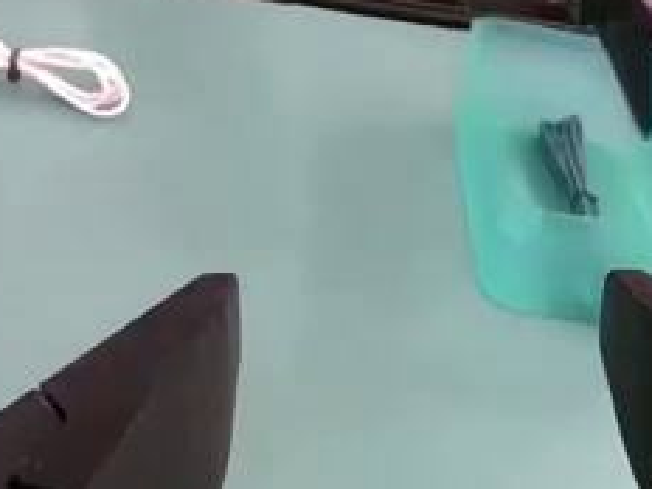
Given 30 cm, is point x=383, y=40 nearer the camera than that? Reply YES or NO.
NO

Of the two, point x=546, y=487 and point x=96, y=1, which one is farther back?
point x=96, y=1

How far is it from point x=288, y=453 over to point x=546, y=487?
10.3 cm

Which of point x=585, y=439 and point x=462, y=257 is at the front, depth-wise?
point x=585, y=439

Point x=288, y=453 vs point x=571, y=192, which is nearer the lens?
point x=288, y=453

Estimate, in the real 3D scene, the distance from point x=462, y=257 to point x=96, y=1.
28.7 cm

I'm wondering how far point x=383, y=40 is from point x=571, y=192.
17.7 cm

